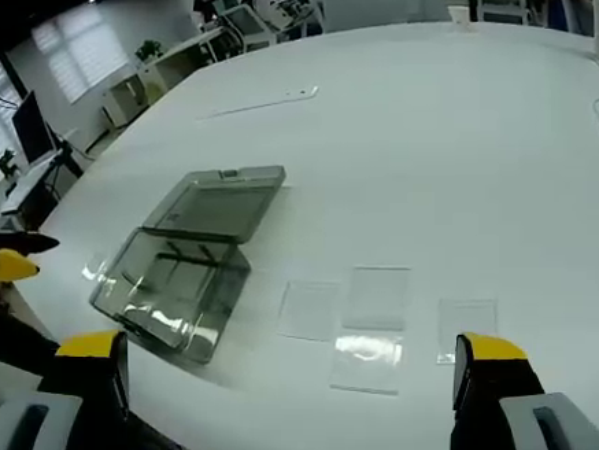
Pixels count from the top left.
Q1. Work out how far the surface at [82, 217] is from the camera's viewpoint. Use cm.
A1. 51 cm

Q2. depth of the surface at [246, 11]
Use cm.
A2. 189 cm

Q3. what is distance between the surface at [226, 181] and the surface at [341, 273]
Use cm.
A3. 21 cm

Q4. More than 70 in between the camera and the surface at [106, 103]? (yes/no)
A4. yes

